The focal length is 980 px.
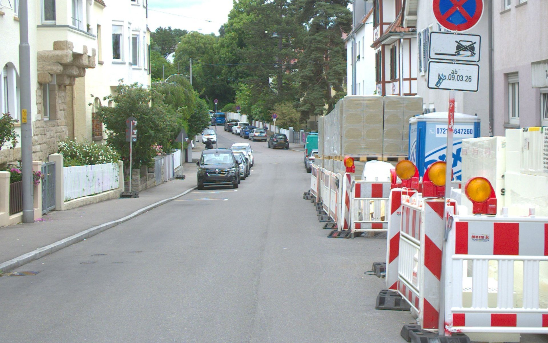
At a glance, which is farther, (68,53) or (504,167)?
(68,53)

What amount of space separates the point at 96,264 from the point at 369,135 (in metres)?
7.78

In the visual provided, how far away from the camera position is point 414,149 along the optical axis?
66.7 feet

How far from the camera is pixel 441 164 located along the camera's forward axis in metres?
18.1

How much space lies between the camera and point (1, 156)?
22.8m

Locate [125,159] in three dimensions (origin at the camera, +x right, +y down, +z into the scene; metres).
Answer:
(-5.28, -0.30, 35.18)

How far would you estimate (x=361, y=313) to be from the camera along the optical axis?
9.67 m

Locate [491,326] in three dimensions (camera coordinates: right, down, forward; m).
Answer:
(1.71, 1.22, 7.59)

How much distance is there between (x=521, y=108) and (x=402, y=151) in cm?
558

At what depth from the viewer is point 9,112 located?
27.5 meters

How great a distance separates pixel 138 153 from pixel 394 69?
1963cm

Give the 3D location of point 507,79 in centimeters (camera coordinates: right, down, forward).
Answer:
(603, -227, 2511)

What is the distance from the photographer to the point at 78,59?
31514 mm

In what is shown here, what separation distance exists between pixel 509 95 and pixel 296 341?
1792 centimetres

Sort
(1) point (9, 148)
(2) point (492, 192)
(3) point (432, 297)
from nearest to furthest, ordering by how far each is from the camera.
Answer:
(3) point (432, 297) → (2) point (492, 192) → (1) point (9, 148)

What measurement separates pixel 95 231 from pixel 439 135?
7.10 metres

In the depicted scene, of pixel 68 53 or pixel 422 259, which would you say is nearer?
pixel 422 259

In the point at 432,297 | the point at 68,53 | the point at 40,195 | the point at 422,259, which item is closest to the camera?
the point at 432,297

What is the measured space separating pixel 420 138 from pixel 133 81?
93.3 ft

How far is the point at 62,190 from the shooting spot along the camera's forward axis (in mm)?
25387

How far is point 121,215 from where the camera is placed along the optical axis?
82.7 ft

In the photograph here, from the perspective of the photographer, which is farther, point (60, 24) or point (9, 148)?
point (60, 24)

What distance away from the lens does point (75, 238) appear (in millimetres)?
18143
